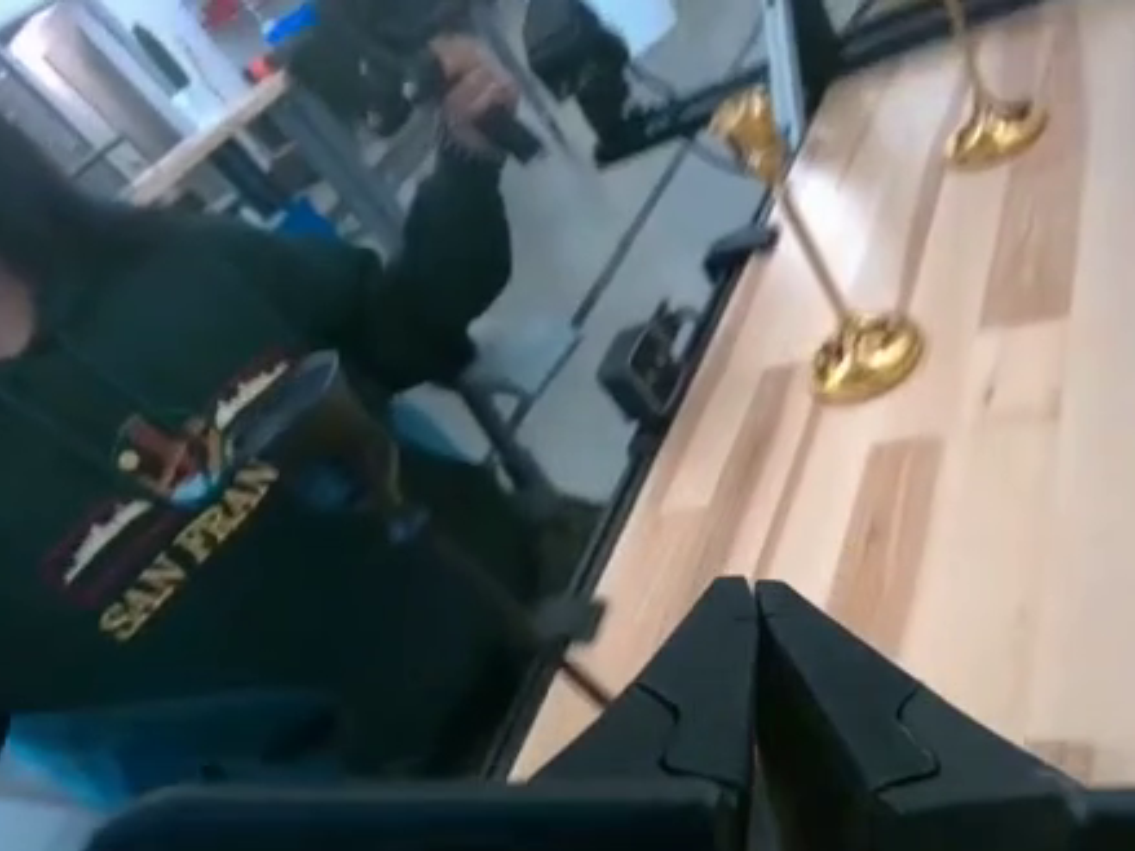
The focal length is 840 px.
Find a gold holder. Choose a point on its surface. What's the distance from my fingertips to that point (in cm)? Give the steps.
Where the fingertips would meet: pixel (753, 612), depth ≈ 10.9 cm
Gold holder: pixel (864, 360), depth ≈ 45.5 cm
Forward = object depth − fingertip depth = 45.5 − 10.9 = 34.6 cm
Right of the fingertips ≈ 9.4 cm
Down from the fingertips ≈ -7.7 cm
Total distance = √(forward² + right² + down²) = √(34.6² + 9.4² + (-7.7)²) = 36.7 cm
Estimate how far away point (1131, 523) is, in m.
0.318
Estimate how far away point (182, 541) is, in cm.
42.5
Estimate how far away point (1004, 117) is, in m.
0.549
